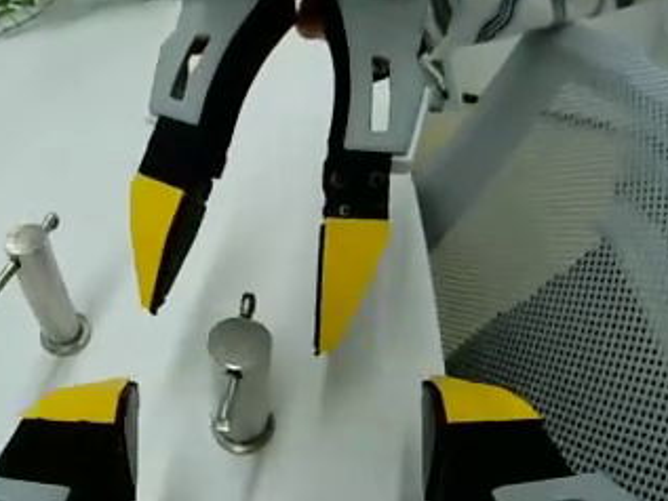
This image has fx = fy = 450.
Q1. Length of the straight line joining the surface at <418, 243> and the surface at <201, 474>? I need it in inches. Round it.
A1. 7 inches or so.

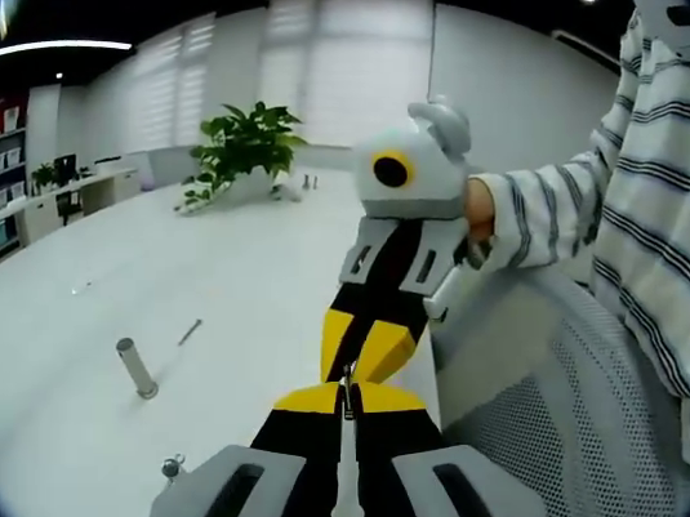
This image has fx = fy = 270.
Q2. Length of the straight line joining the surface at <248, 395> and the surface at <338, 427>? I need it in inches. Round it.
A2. 8 inches or so.

